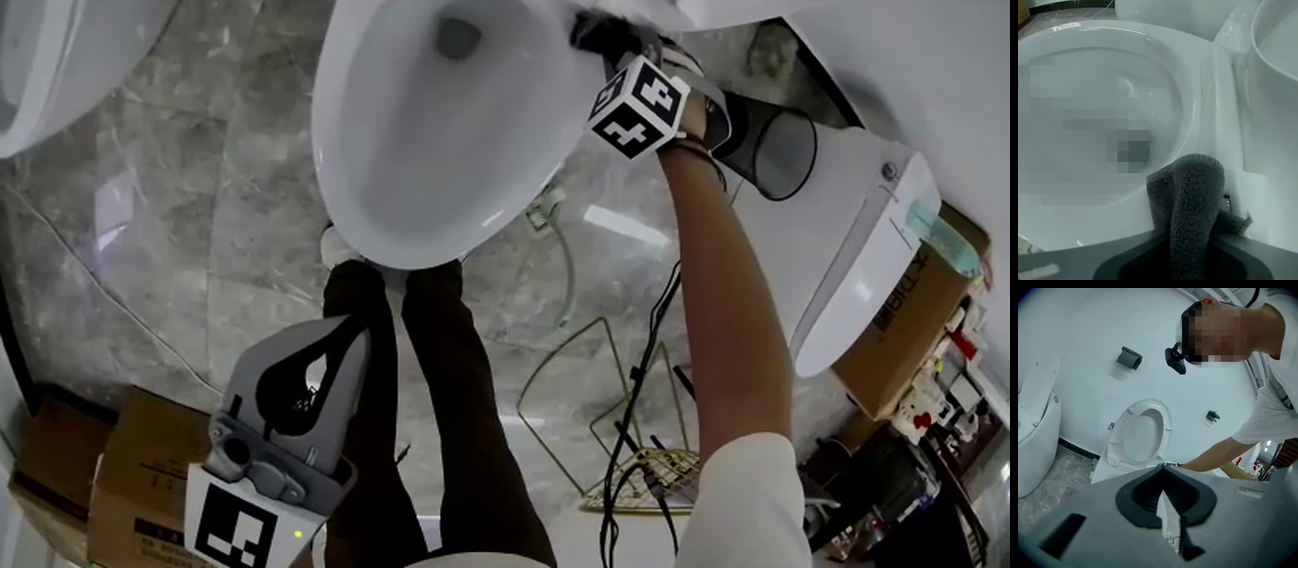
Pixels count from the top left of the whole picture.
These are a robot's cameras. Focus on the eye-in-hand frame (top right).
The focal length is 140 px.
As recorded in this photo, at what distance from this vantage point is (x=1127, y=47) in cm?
25.0

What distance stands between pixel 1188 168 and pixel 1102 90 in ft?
0.99

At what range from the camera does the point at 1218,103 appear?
12.5cm

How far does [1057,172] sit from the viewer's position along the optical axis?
292 millimetres

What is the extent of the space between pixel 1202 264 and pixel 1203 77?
0.20 metres

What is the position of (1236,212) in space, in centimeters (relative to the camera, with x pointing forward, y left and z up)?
(7.9, -5.5, -5.1)

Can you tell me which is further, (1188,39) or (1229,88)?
(1188,39)

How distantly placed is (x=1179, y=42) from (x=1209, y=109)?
0.17m

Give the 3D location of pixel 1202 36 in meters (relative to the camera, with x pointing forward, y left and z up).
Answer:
(0.243, -0.080, 0.212)

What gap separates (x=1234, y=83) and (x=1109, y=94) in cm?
26.9

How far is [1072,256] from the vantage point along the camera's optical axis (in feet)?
0.18

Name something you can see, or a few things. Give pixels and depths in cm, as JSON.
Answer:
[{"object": "dark grey cloth", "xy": [1186, 235], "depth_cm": 7.4}]

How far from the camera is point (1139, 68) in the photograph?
280 mm

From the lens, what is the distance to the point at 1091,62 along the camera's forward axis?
0.28 metres

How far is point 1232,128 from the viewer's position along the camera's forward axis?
112mm

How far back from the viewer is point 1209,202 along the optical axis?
0.255 feet

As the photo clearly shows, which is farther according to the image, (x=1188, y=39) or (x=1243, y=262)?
(x=1188, y=39)

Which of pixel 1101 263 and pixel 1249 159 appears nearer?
pixel 1101 263
